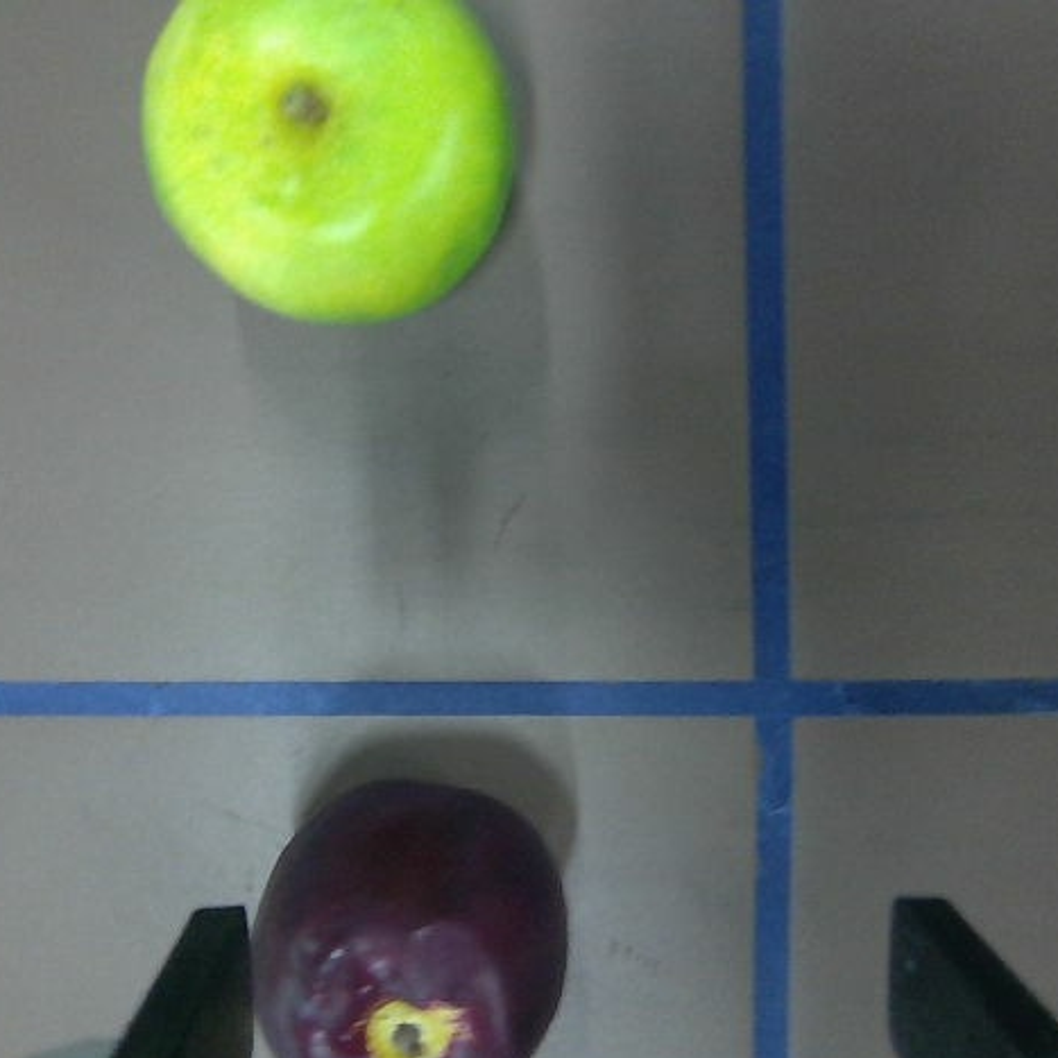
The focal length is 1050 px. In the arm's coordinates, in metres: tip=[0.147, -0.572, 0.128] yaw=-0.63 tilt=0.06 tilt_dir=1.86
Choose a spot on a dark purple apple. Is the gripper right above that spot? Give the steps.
Dark purple apple: pixel (413, 907)
Spot straight below the gripper: (552, 725)
Gap right in the picture ≈ -0.031 m
Gap up in the picture ≈ -0.025 m
Picture right, in the arm's axes = (cos(yaw), sin(yaw)) = (cos(-0.63), sin(-0.63)) = (0.808, -0.589)
Picture up, in the arm's axes = (-sin(yaw), cos(yaw)) = (0.589, 0.808)
Move = gap right × picture right + gap up × picture up = -0.031 × (0.808, -0.589) + (-0.025) × (0.589, 0.808) = (-0.040, -0.002) m
Goal = tip + move = (0.147, -0.572) + (-0.040, -0.002) = (0.107, -0.574) m
Distance to move = √((-0.040)² + (-0.002)²) = 0.040 m
Lined up (within 0.02 m)? 0.040 ≥ 0.02, so no
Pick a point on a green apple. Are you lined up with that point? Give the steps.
Green apple: pixel (331, 141)
Spot straight below the gripper: (552, 725)
Gap right in the picture ≈ -0.043 m
Gap up in the picture ≈ 0.136 m
Picture right, in the arm's axes = (cos(yaw), sin(yaw)) = (cos(-0.63), sin(-0.63)) = (0.808, -0.589)
Picture up, in the arm's axes = (-sin(yaw), cos(yaw)) = (0.589, 0.808)
Move = gap right × picture right + gap up × picture up = -0.043 × (0.808, -0.589) + 0.136 × (0.589, 0.808) = (0.045, 0.135) m
Goal = tip + move = (0.147, -0.572) + (0.045, 0.135) = (0.192, -0.437) m
Distance to move = √(0.045² + 0.135²) = 0.142 m
Lined up (within 0.02 m)? 0.142 ≥ 0.02, so no
